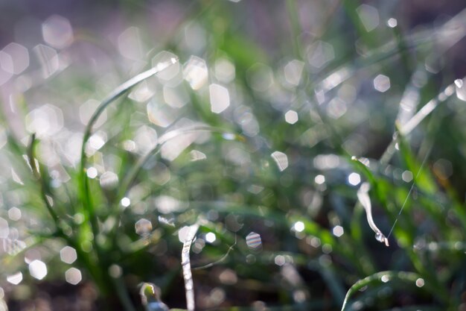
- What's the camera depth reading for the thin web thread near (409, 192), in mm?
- Approx. 272 mm.
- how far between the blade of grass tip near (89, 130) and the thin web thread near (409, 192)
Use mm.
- Approx. 102 mm.
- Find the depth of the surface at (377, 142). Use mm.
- Approx. 441 mm.
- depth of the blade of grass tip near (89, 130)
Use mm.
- Approx. 301 mm.
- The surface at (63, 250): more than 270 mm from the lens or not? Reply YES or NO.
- YES.
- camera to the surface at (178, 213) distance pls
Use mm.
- Approx. 338 mm.
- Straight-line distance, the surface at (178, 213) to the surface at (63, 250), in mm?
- Approx. 47 mm.
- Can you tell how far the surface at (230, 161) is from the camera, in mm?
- Approx. 383 mm.
